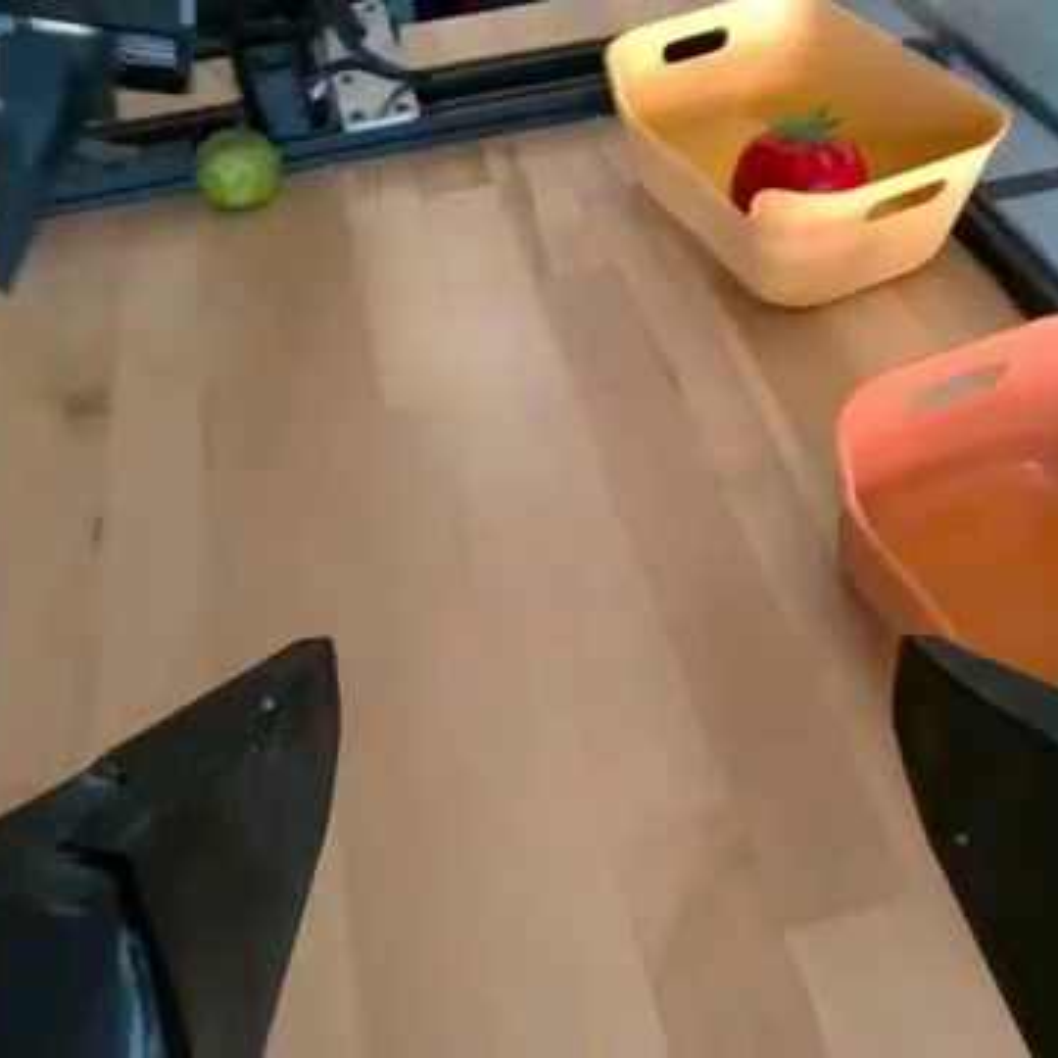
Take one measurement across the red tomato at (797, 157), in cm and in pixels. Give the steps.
Actual size ≈ 5.9 cm
Endpoints: (737, 170), (852, 147)
Apparent size = sqrt((852 - 737)^2 + (170 - 147)^2) = 117 px
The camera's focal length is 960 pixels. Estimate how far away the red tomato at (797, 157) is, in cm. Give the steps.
Depth = focal length * actual size / apparent size = 960 * 5.9 / 117 = 48.4 cm
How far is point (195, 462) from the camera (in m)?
0.469
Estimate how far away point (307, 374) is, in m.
0.506
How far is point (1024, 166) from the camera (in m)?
2.204
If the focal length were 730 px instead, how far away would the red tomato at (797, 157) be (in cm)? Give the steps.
Depth = focal length * actual size / apparent size = 730 * 5.9 / 117 = 36.8 cm
